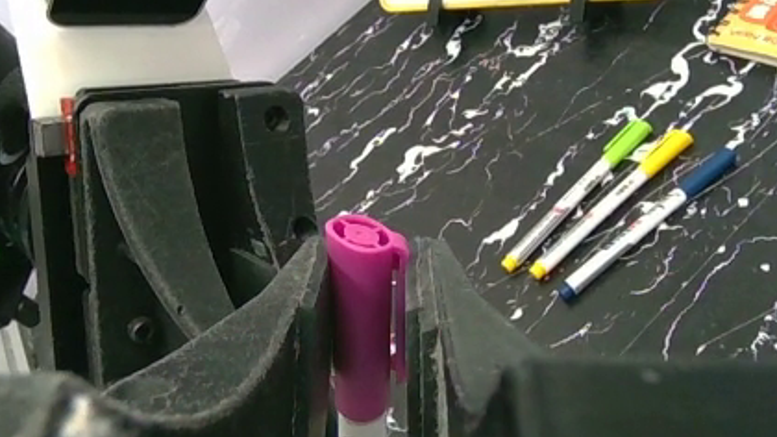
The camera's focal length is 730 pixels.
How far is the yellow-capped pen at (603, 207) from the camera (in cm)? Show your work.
Physical size ≈ 14.0 cm
Opposite edges: (532, 272), (687, 132)
Size in pixels = √((687 − 532)² + (272 − 132)²) = 209 px
Depth = focal length × physical size / size in pixels = 730 × 14.0 / 209 = 48.9 cm
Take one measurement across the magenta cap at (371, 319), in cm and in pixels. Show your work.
Physical size ≈ 3.9 cm
Opposite edges: (365, 218), (377, 417)
Size in pixels = √((377 − 365)² + (417 − 218)²) = 199 px
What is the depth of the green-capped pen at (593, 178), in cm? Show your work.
Physical size ≈ 14.3 cm
Opposite edges: (509, 272), (645, 121)
Size in pixels = √((645 − 509)² + (272 − 121)²) = 203 px
Depth = focal length × physical size / size in pixels = 730 × 14.3 / 203 = 51.4 cm
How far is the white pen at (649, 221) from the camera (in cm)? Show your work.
Physical size ≈ 14.3 cm
Opposite edges: (560, 296), (733, 151)
Size in pixels = √((733 − 560)² + (296 − 151)²) = 226 px
Depth = focal length × physical size / size in pixels = 730 × 14.3 / 226 = 46.2 cm
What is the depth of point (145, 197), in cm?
17.6
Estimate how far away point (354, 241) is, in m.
0.128
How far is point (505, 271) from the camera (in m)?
0.484
